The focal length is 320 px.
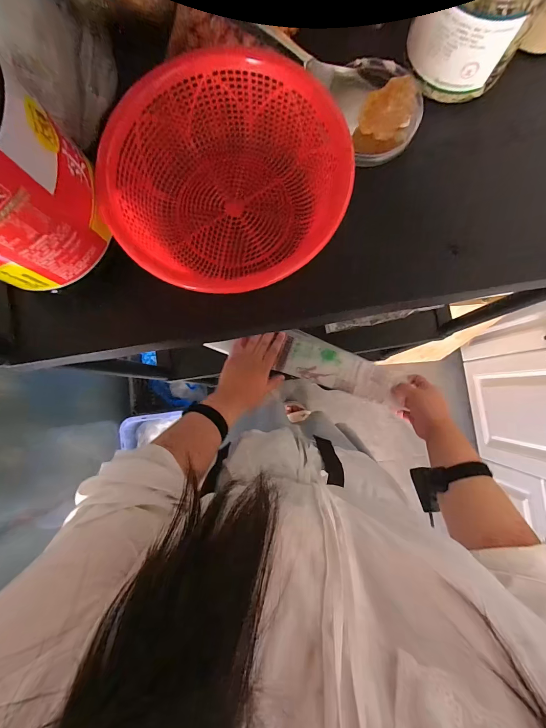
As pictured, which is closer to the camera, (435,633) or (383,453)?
(435,633)

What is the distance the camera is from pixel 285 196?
0.888ft

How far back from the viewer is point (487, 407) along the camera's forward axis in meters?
1.245

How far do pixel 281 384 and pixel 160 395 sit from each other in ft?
1.833

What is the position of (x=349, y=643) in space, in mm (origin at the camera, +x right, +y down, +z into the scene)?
(43, 155, 174)

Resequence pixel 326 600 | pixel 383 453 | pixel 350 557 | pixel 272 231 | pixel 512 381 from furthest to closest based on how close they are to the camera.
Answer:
1. pixel 383 453
2. pixel 512 381
3. pixel 272 231
4. pixel 350 557
5. pixel 326 600

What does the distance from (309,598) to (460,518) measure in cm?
32.6

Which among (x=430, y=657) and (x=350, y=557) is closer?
(x=430, y=657)

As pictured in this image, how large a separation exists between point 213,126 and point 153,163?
0.194ft

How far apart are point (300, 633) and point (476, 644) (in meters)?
0.100

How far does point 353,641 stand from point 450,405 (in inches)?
57.15

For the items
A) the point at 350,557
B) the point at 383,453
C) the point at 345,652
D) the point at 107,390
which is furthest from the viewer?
the point at 383,453

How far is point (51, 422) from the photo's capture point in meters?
1.084

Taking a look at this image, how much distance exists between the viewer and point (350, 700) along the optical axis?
0.154m

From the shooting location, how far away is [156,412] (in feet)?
4.403

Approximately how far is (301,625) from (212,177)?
0.327 meters

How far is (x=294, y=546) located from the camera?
21.6 cm

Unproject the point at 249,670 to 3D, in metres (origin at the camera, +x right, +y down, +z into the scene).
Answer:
(-0.012, 0.148, 0.153)

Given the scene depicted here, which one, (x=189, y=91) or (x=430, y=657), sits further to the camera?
(x=189, y=91)

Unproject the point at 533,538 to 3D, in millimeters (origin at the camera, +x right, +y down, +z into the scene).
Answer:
(319, 213, 386)

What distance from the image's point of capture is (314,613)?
188 millimetres

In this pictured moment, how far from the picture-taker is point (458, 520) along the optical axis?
0.421 meters

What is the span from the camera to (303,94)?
8.97 inches
